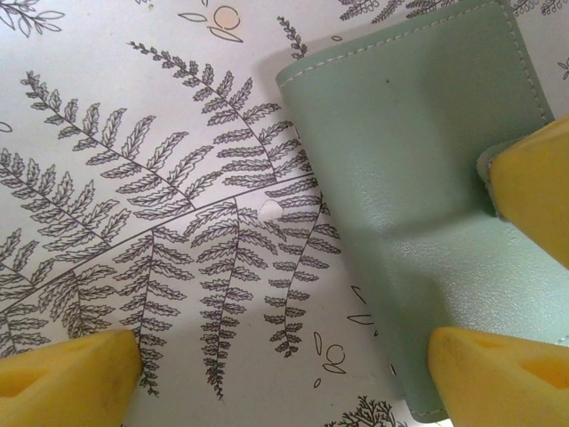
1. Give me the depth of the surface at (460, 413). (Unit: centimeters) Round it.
approx. 8 cm
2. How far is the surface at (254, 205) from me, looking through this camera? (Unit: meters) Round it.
approx. 0.10 m
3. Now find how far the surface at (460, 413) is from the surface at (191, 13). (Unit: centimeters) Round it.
approx. 13 cm
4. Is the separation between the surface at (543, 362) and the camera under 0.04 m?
no
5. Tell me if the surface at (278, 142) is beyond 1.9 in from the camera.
yes
